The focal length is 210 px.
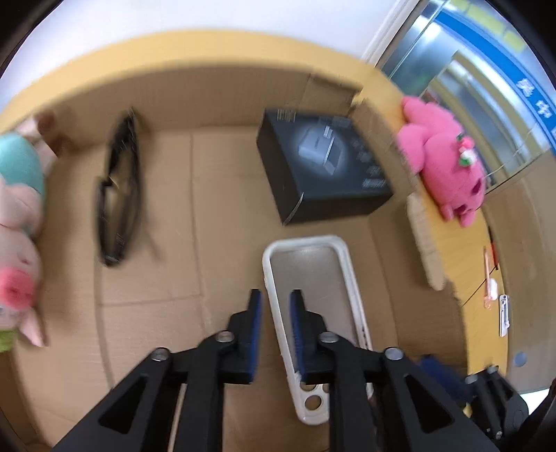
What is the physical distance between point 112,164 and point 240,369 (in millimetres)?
185

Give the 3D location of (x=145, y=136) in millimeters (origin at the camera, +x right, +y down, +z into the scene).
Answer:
(-140, -112, 181)

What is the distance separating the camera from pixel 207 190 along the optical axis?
17.8 cm

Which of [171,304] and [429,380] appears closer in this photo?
[429,380]

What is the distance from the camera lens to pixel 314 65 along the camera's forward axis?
0.365 m

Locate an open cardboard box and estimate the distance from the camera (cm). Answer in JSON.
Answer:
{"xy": [215, 216], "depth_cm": 17.2}

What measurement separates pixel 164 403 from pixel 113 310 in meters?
0.115

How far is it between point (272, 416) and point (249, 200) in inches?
7.24

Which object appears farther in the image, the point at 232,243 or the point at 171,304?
the point at 232,243

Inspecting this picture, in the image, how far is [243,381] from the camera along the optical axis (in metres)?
0.066

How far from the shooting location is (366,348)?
0.520 ft

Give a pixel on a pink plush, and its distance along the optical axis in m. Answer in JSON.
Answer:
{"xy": [445, 163], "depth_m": 0.227}

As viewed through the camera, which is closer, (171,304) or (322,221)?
(171,304)

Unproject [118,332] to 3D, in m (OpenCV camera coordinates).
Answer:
(-0.118, 0.070, 0.118)

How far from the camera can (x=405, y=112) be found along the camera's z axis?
14.77 inches

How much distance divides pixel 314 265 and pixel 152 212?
5.73 inches

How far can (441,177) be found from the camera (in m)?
0.239

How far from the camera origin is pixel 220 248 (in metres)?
0.164

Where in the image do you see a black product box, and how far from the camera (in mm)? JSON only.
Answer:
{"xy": [323, 167], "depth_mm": 157}

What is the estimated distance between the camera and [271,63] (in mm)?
153
